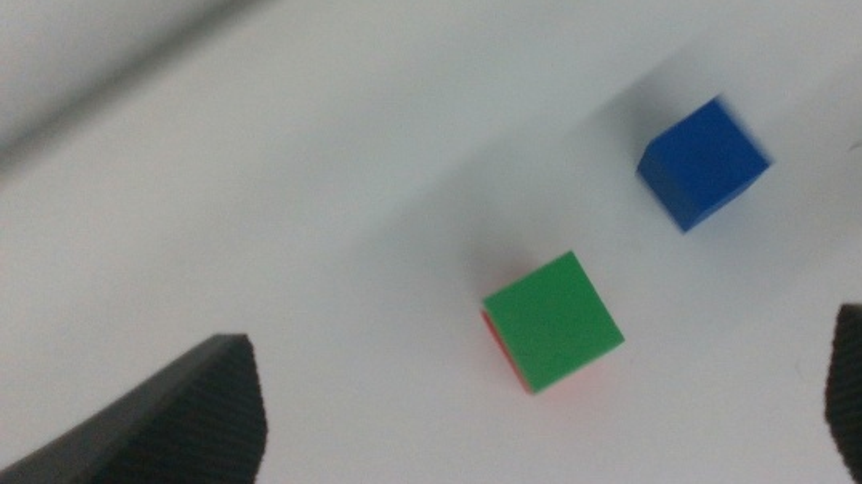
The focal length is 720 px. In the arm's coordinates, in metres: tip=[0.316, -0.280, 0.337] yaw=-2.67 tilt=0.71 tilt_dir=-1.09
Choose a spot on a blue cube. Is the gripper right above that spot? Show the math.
Blue cube: at (704, 165)
Spot straight below the gripper: (541, 422)
Gap right in the picture ≈ 0.100 m
Gap up in the picture ≈ 0.134 m
Picture right, in the arm's axes = (cos(yaw), sin(yaw)) = (cos(-2.67), sin(-2.67)) = (-0.891, -0.454)
Picture up, in the arm's axes = (-sin(yaw), cos(yaw)) = (0.454, -0.891)
Move = gap right * picture right + gap up * picture up = 0.100 * (-0.891, -0.454) + 0.134 * (0.454, -0.891) = (-0.028, -0.165) m
Target = tip + move = (0.316, -0.280) + (-0.028, -0.165) = (0.288, -0.445) m
Length of the move = sqrt((-0.028)^2 + (-0.165)^2) = 0.167 m
Lined up (within 0.02 m)? 0.167 >= 0.02, so no
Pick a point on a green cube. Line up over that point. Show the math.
Green cube: at (553, 322)
Spot straight below the gripper: (541, 422)
Gap right in the picture ≈ 0.008 m
Gap up in the picture ≈ 0.042 m
Picture right, in the arm's axes = (cos(yaw), sin(yaw)) = (cos(-2.67), sin(-2.67)) = (-0.891, -0.454)
Picture up, in the arm's axes = (-sin(yaw), cos(yaw)) = (0.454, -0.891)
Move = gap right * picture right + gap up * picture up = 0.008 * (-0.891, -0.454) + 0.042 * (0.454, -0.891) = (0.012, -0.041) m
Target = tip + move = (0.316, -0.280) + (0.012, -0.041) = (0.328, -0.321) m
Length of the move = sqrt(0.012^2 + (-0.041)^2) = 0.043 m
Lined up before the move (within 0.02 m)? 0.043 >= 0.02, so no
